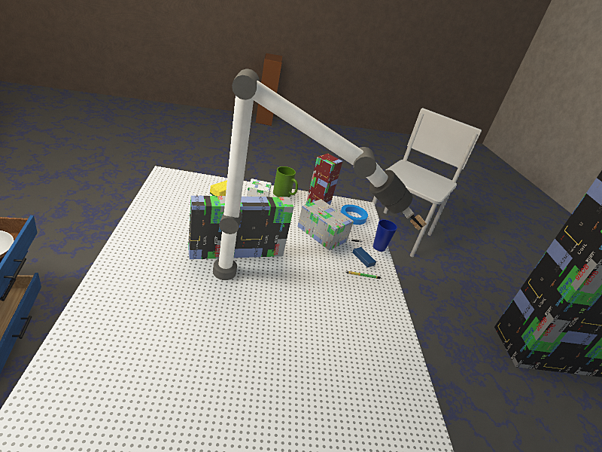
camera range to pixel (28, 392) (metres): 0.80
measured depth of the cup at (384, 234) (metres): 1.39
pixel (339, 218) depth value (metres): 1.39
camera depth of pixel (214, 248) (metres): 1.21
